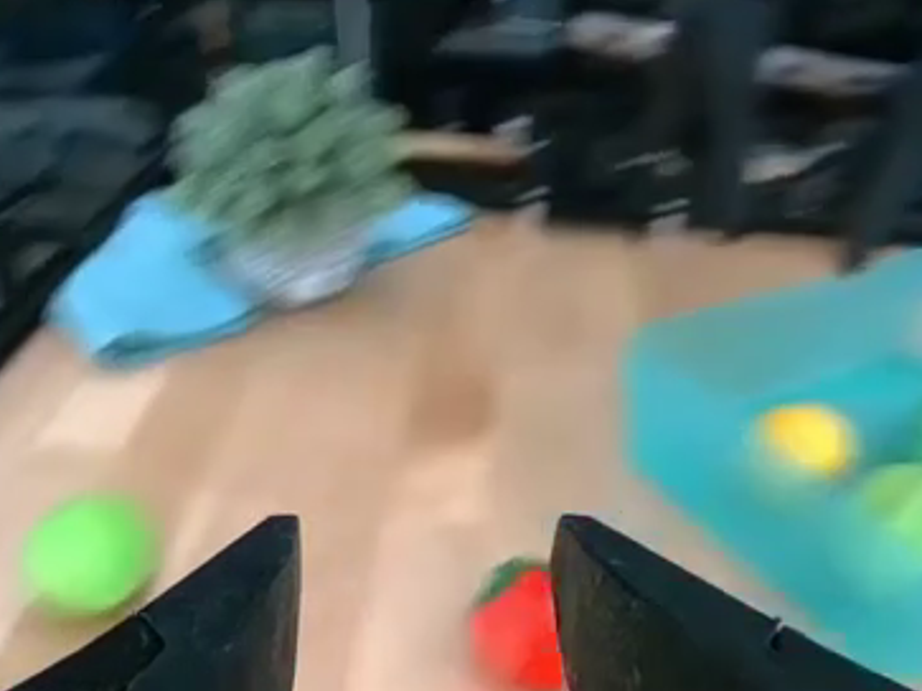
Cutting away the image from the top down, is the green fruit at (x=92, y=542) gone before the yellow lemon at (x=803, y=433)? no
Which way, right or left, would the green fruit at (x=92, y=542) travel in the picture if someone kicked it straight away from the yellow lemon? left
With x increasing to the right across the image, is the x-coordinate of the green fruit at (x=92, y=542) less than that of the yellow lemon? yes
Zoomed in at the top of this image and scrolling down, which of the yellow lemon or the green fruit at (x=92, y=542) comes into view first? the yellow lemon
